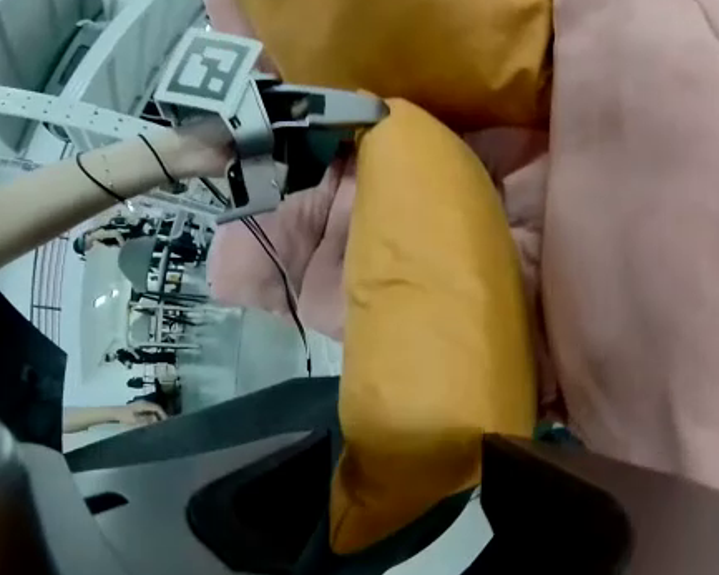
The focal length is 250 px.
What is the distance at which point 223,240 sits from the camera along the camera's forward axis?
409 mm

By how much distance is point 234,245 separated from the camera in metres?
0.405

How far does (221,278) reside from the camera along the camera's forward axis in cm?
41.7

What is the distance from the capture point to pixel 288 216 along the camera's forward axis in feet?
1.307

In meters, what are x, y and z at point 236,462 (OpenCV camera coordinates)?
(-0.033, 0.044, 0.053)

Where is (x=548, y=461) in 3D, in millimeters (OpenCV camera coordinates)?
(49, 45, 45)

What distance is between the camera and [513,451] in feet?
0.193

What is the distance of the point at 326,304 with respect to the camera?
40.3 centimetres

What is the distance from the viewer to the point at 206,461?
5.1 cm

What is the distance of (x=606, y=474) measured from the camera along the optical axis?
31 mm

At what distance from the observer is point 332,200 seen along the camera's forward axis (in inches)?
16.87
